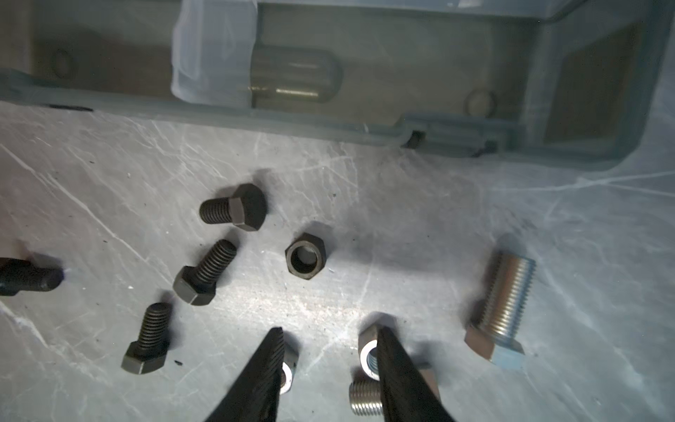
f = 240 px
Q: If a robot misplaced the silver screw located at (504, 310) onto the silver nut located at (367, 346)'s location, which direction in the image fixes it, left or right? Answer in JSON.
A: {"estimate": "right"}
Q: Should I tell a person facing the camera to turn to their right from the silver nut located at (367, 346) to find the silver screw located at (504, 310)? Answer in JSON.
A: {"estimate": "no"}
